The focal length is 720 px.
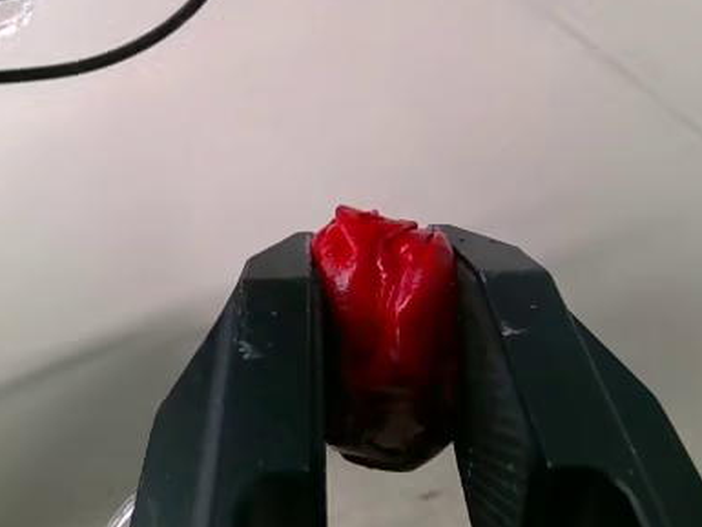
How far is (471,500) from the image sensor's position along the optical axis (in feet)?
0.253

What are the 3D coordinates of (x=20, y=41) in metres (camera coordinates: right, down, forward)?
(-0.250, -0.168, 0.512)

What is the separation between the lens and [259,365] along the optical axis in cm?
6.5

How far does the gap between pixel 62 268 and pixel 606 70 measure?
0.307 m

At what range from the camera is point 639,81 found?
377 mm

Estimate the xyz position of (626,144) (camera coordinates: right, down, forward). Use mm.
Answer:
(133, -58, 347)

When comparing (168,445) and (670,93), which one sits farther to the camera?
(670,93)

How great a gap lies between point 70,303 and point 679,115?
0.311 meters

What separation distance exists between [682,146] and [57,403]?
0.305 metres

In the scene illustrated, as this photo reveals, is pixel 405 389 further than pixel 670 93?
No

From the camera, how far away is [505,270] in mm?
79

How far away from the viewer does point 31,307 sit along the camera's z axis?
0.340 metres

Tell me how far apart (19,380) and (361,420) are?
0.907ft

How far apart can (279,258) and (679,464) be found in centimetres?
4.5

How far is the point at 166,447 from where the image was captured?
2.49 inches

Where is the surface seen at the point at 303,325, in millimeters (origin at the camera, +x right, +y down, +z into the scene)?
(-5, 6, 70)

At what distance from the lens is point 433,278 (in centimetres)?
7.9

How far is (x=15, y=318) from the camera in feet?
1.106

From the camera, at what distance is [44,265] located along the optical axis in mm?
358

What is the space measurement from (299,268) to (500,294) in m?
0.022
